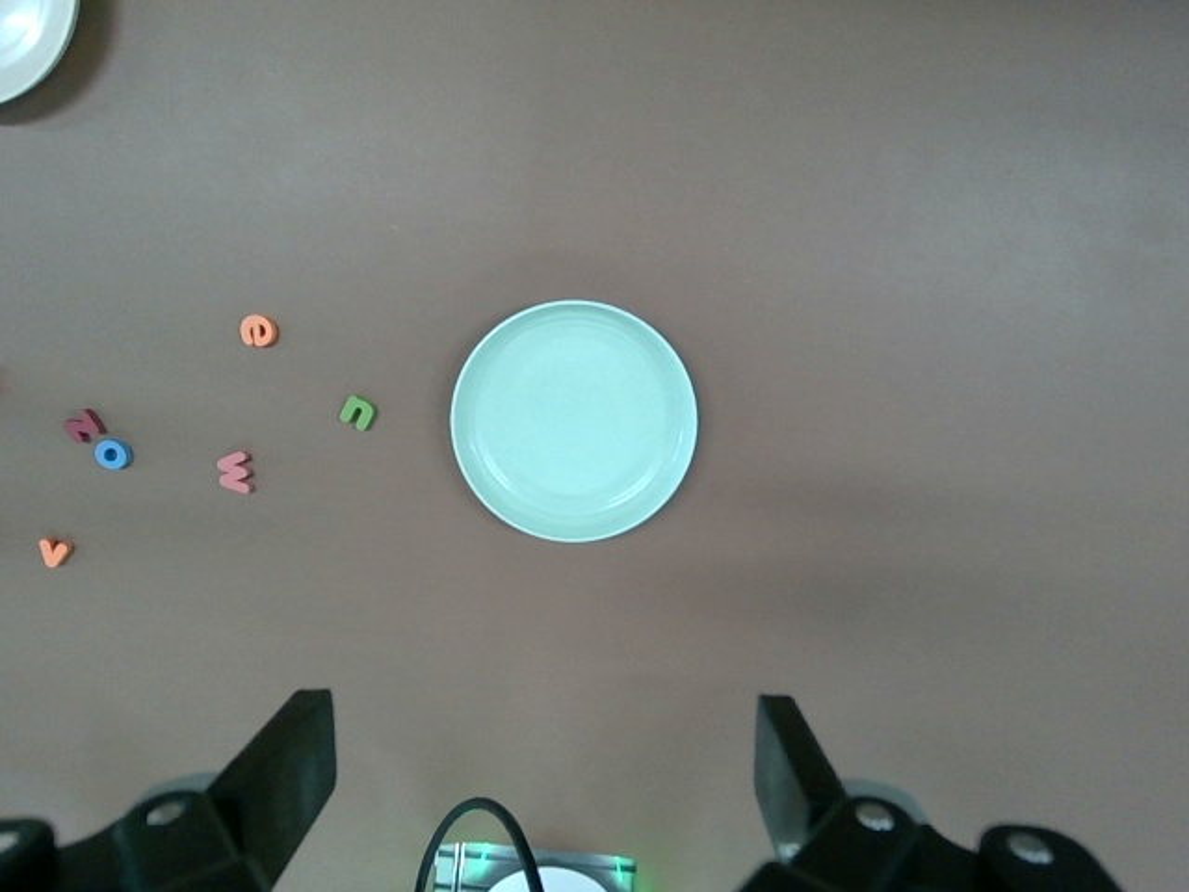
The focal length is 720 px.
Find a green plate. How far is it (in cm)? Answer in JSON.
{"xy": [574, 420], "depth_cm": 59.7}
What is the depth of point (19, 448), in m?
0.598
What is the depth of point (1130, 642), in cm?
65.7
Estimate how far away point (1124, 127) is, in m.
0.558
